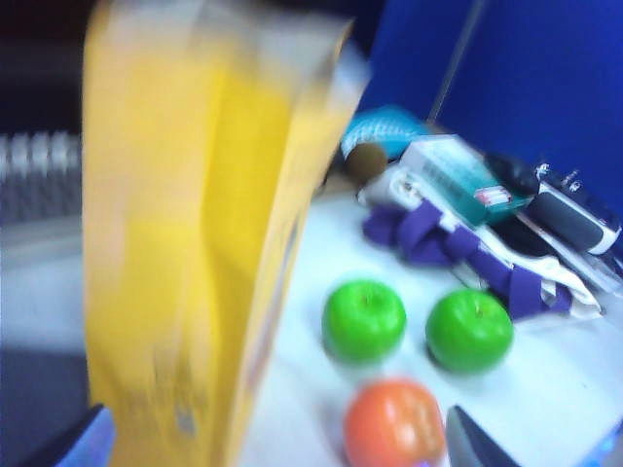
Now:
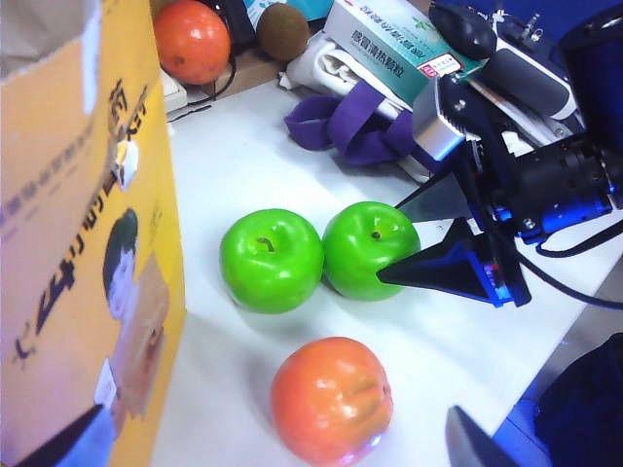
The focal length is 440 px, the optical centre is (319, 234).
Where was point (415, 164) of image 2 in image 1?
[467, 272]
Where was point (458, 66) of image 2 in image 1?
[506, 199]
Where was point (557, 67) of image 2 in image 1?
[593, 211]
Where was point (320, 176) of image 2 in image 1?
[386, 271]
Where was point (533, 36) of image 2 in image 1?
[572, 186]
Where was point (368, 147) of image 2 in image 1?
[428, 252]
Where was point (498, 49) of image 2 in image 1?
[541, 191]
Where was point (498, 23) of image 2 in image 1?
[541, 174]
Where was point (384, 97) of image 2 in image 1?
[445, 215]
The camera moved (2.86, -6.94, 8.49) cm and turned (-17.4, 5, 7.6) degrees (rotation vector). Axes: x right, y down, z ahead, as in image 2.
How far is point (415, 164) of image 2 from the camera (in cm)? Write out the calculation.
In image 1: (467, 272)
Lens distortion: small
Without the rotation = (467, 272) rotated by (17.4, -5, -7.6) degrees = (423, 120)
Shift in y = 120 − 164 = -44 px
Pixels from centre = 120 − 234 = -114 px
Depth = (focal length × move down − pixels from centre × move ahead) ÷ shift = (440 × (-6.94) − (-114) × 8.49) ÷ (-44) = (-3053.6 − (-967.86)) ÷ (-44) = -2085.74 ÷ (-44) = 47.4 cm
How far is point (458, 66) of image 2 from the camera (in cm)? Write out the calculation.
In image 1: (506, 199)
Lens distortion: small
Without the rotation = (506, 199) rotated by (17.4, -5, -7.6) degrees = (460, 37)
Shift in y = 37 − 66 = -29 px
Pixels from centre = 37 − 234 = -197 px
Depth = (focal length × move down − pixels from centre × move ahead) ÷ shift = (440 × (-6.94) − (-197) × 8.49) ÷ (-29) = (-3053.6 − (-1672.53)) ÷ (-29) = -1381.07 ÷ (-29) = 47.6 cm
